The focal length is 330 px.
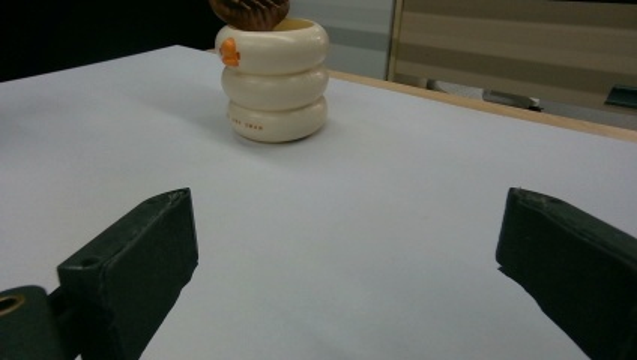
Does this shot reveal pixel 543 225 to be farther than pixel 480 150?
No

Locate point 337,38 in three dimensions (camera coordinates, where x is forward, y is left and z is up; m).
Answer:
(1.559, -0.093, 0.677)

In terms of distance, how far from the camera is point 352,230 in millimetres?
216

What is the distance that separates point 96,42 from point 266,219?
105.8cm

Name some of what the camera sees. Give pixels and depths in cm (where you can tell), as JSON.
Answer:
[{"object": "brown wooden hairbrush", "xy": [250, 12]}, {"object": "cream ringed cup", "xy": [272, 83], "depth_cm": 28.0}]

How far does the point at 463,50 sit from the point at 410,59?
0.737ft

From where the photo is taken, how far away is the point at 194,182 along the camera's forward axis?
0.26 m

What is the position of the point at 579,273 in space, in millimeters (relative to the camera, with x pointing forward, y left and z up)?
(69, -56, -20)

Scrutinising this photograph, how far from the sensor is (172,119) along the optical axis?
0.36 meters

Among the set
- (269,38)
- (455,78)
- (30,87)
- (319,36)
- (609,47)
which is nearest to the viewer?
(269,38)

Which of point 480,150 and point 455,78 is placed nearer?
point 480,150

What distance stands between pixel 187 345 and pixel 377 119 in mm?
286

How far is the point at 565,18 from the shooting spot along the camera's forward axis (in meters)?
1.07

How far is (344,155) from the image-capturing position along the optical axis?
0.978 ft

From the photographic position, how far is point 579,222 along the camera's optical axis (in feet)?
0.23

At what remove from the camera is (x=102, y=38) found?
97.3 centimetres

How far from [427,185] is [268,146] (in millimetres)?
149

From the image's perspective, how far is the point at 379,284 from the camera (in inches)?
7.12
